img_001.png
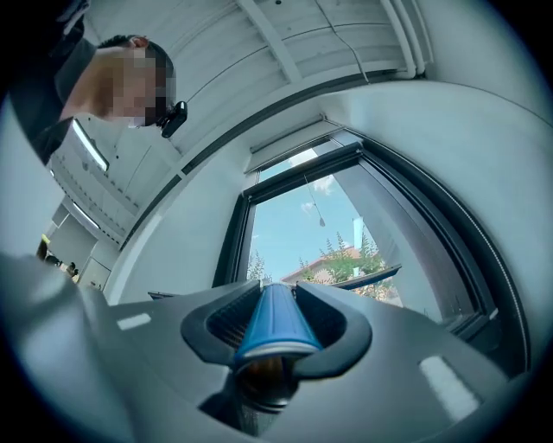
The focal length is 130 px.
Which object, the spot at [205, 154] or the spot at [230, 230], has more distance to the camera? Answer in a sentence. It would be the spot at [205, 154].
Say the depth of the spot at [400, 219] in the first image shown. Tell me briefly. Roughly 15.1 inches.
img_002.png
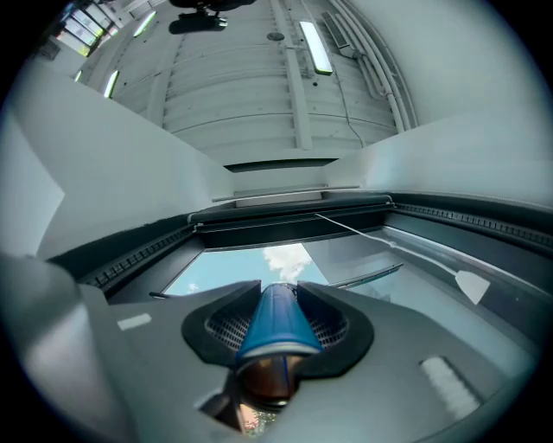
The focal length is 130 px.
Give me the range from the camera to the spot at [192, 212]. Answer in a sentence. The depth is 15.3 inches.
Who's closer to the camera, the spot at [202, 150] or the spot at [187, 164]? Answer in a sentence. It looks like the spot at [187, 164] is nearer.
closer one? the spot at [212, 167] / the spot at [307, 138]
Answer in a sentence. The spot at [212, 167] is the nearer one.
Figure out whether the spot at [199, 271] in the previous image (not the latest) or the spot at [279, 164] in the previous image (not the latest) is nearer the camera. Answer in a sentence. That would be the spot at [199, 271] in the previous image (not the latest).
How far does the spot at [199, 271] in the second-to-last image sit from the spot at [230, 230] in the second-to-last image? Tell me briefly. Roughly 9.0 inches in a straight line.
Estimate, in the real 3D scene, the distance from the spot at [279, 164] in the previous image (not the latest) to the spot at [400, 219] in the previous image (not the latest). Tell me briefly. Straight line: 31.0 inches.
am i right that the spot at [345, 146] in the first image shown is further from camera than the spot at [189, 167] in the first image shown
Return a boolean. False
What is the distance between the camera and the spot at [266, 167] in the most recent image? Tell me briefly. Roughly 45.6 inches.
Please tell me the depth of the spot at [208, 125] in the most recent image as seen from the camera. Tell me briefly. Roughly 46.2 inches.
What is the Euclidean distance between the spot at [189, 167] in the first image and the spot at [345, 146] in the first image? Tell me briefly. About 69.3 inches, straight-line.
